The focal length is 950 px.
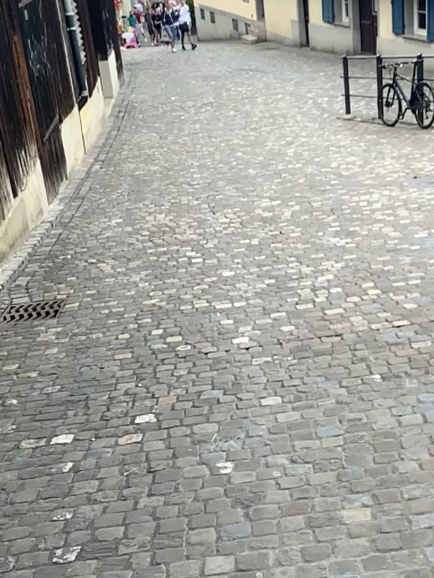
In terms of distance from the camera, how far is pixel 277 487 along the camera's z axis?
10.7ft

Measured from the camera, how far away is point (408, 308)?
4875mm

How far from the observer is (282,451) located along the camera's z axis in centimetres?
352

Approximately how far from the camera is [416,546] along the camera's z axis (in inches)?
107

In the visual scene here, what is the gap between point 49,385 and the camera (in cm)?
459

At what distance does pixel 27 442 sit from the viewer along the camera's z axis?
3.94m

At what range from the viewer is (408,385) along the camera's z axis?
3962mm

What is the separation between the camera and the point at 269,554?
2812 millimetres

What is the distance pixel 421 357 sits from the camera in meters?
4.23

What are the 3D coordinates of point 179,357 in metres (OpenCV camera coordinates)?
(-0.18, 0.35, 4.74)
